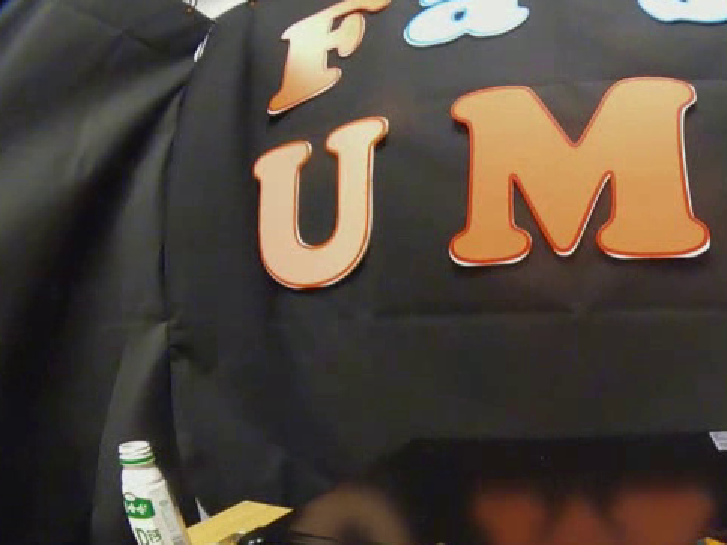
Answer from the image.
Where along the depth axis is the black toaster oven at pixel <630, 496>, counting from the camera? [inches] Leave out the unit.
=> 6.9
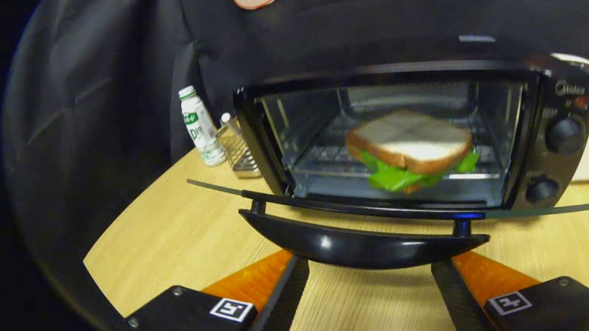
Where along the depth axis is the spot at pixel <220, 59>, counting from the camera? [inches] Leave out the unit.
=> 33.6
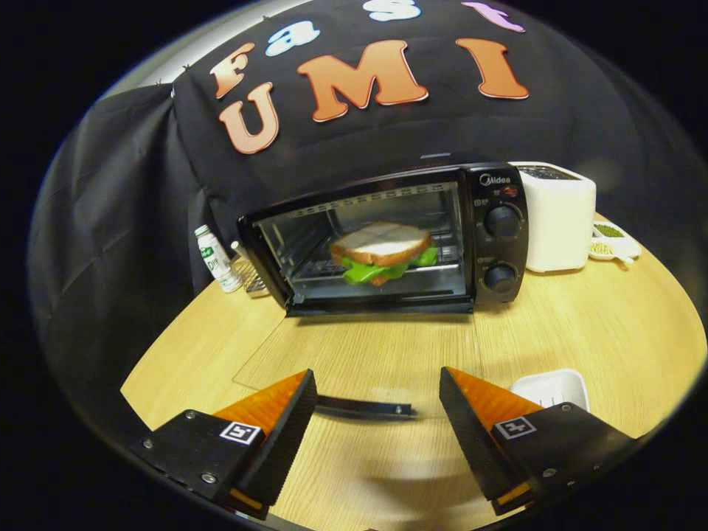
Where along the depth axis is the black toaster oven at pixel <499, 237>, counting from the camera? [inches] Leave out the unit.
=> 7.8
